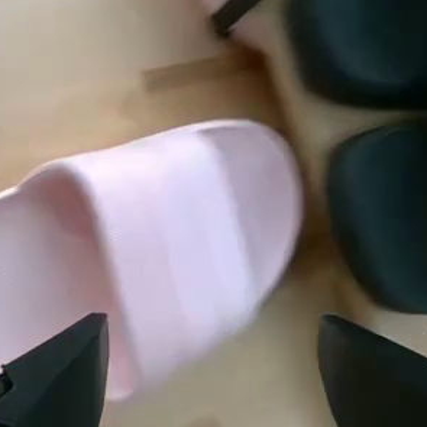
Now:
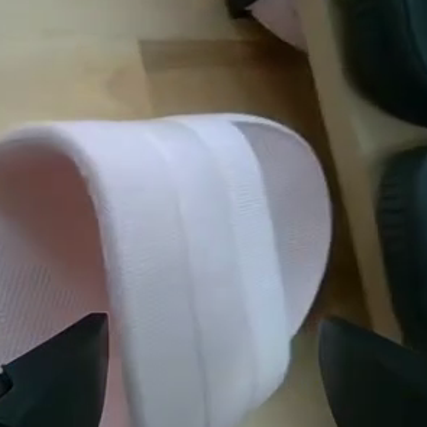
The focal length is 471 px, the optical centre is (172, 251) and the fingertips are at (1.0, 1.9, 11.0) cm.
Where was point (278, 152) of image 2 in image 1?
[244, 148]
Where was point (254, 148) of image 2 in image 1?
[218, 150]
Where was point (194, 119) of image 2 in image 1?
[172, 134]
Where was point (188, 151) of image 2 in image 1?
[160, 165]
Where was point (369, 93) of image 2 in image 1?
[321, 91]
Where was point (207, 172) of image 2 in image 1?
[175, 180]
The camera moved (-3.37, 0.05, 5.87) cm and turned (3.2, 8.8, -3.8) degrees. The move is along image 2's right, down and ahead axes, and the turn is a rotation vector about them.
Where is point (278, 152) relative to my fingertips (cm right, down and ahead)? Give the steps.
Same point in image 1: (244, 148)
Lens distortion: small
With the camera's turn undone = (244, 148) rotated by (-3.2, -8.8, 3.8) degrees = (176, 179)
Disparity in x = 176 - 278 = -102 px
Pixels from centre = 176 - 172 = 4 px
Depth = (focal length * move right - pixels from centre * move ahead) / disparity = (471 * (-3.37) - 4 * 5.87) / (-102) = (-1587.27 - 23.48) / (-102) = -1610.75 / (-102) = 15.8 cm
Right of the camera = (x - centre x) * depth / focal length = (278 - 172) * 15.8 / 471 = 3.6 cm
Down from the camera = (y - centre y) * depth / focal length = (152 - 251) * 15.8 / 471 = -3.3 cm
From the fingertips = (right, down, depth) - fingertips = (3.6, -3.3, 15.8) - (1.0, 1.9, 11.0) = (2.6, -5.2, 4.8) cm
Would the fingertips close on that exact spot? no
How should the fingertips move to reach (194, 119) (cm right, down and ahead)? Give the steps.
Same point in image 1: (172, 134)
Lens distortion: small
With the camera's turn undone = (172, 134) rotated by (-3.2, -8.8, 3.8) degrees = (106, 158)
Disparity in x = 106 - 194 = -88 px
Pixels from centre = 106 - 172 = -66 px
Depth = (focal length * move right - pixels from centre * move ahead) / disparity = (471 * (-3.37) - (-66) * 5.87) / (-88) = (-1587.27 - (-387.42)) / (-88) = -1199.85 / (-88) = 13.6 cm
Right of the camera = (x - centre x) * depth / focal length = (194 - 172) * 13.6 / 471 = 0.6 cm
Down from the camera = (y - centre y) * depth / focal length = (119 - 251) * 13.6 / 471 = -3.8 cm
From the fingertips = (right, down, depth) - fingertips = (0.6, -3.8, 13.6) - (1.0, 1.9, 11.0) = (-0.4, -5.7, 2.6) cm
Would the fingertips close on that exact spot? no
